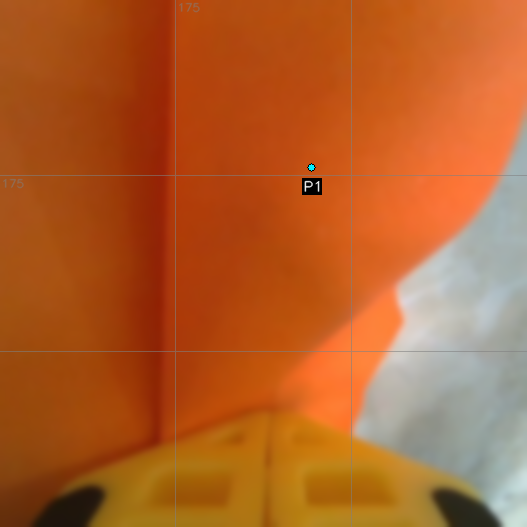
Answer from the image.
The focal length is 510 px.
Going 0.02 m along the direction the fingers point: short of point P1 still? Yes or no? no
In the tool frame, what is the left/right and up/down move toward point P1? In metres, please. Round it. Correction is 0.01 m to the right and 0.05 m up.
